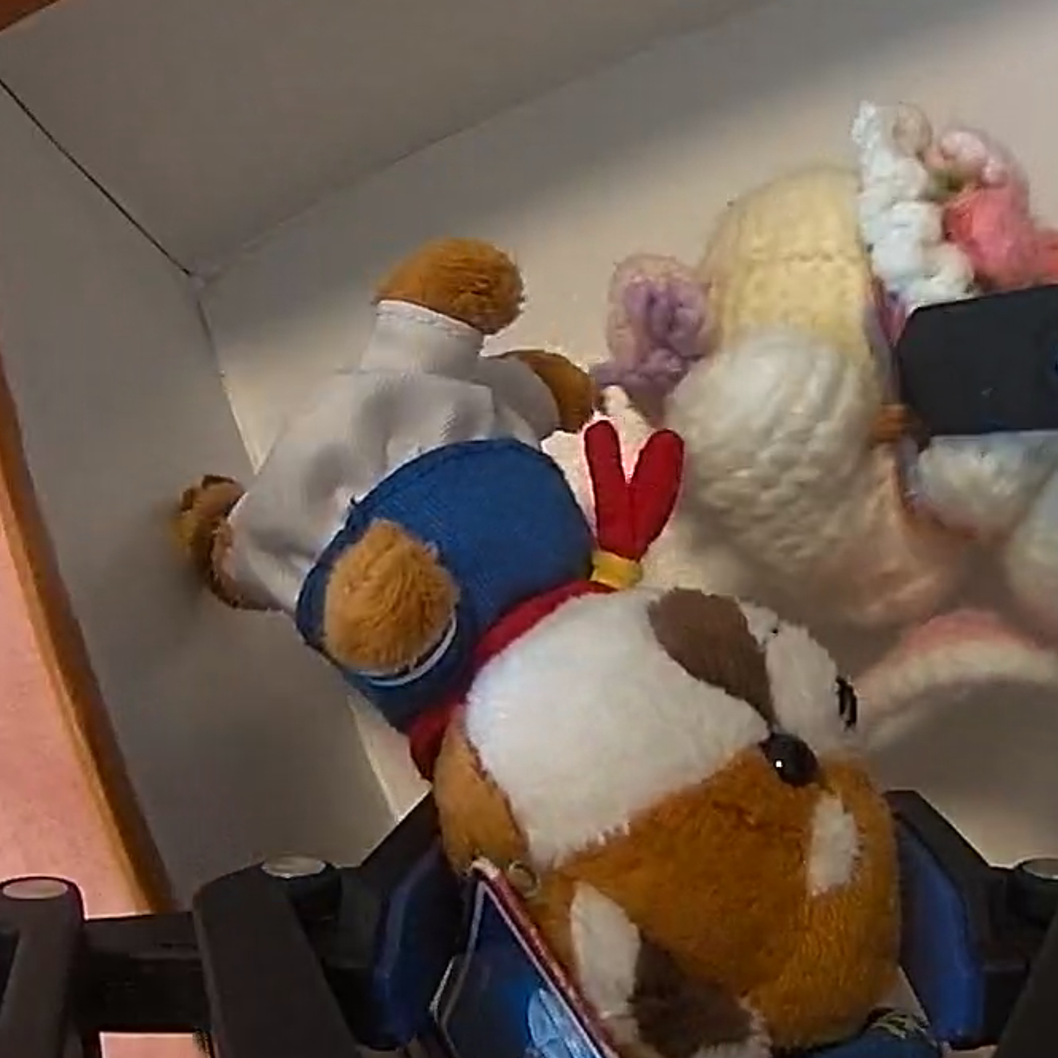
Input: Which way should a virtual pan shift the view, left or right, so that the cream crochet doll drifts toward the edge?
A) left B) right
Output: A) left
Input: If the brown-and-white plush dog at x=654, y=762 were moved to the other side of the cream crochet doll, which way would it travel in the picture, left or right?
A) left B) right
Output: B) right
